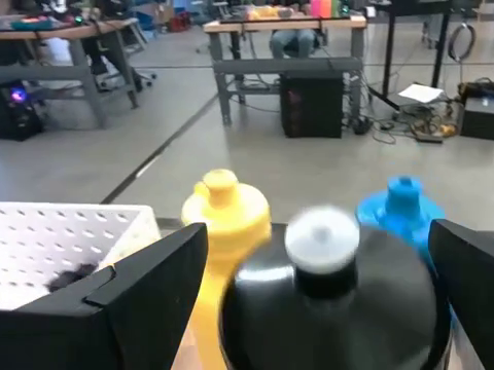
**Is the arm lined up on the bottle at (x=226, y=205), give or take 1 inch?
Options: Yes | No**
No

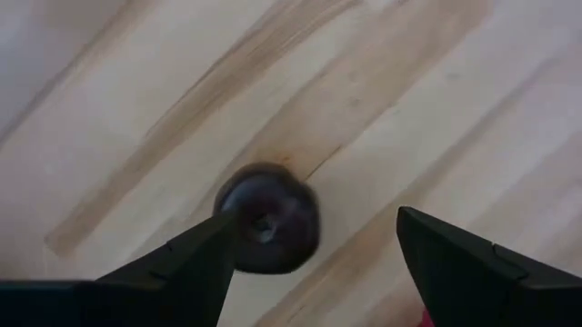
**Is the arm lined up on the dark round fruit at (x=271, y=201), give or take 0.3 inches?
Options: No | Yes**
No

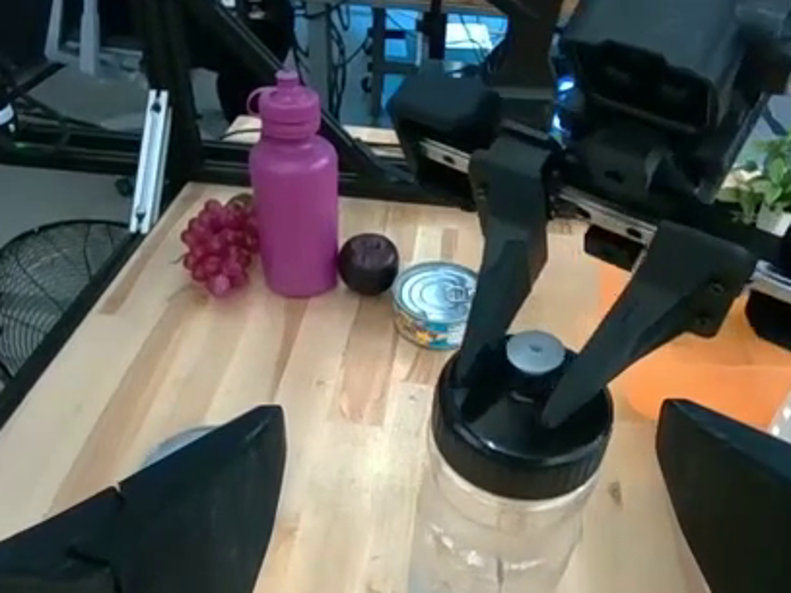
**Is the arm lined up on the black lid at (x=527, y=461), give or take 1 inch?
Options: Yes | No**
No

